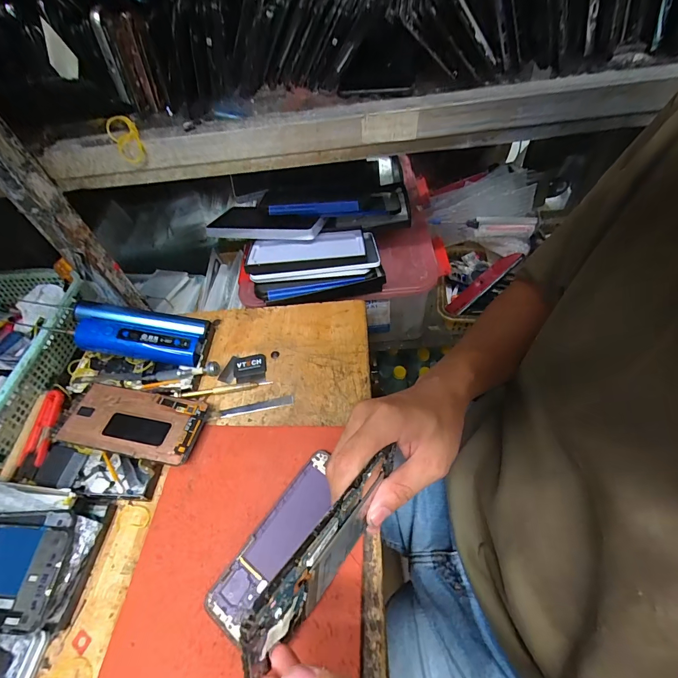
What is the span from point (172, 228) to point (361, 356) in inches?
21.52

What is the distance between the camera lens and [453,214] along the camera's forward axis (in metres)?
0.607

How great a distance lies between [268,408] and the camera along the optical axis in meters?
0.402

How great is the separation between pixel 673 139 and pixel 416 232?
38.4 centimetres

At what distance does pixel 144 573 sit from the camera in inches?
12.22

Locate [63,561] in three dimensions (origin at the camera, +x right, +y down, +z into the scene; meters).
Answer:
(-0.225, 0.182, 0.289)

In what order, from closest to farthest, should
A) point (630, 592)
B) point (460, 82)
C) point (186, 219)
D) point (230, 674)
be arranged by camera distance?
point (630, 592), point (230, 674), point (460, 82), point (186, 219)

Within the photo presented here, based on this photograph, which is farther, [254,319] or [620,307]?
[254,319]

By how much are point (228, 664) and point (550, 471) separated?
12.02 inches

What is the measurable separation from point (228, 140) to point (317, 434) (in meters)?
0.294

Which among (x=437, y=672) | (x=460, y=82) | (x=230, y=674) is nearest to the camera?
(x=230, y=674)

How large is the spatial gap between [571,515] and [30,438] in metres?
0.534

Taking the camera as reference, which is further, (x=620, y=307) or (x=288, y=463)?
(x=288, y=463)

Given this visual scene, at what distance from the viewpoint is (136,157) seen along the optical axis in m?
0.326

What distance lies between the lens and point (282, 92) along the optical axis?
1.116 feet

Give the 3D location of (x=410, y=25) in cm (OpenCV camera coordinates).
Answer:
(5.6, -24.6, 27.7)

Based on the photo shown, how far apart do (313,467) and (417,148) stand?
0.319m

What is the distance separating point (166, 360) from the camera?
42.6cm

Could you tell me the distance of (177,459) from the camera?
353 millimetres

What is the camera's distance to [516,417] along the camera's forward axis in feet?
1.187

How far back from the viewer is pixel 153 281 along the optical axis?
0.646m

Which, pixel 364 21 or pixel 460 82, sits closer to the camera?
pixel 364 21

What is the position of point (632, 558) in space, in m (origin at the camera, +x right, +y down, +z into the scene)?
(0.184, 0.138, 0.222)
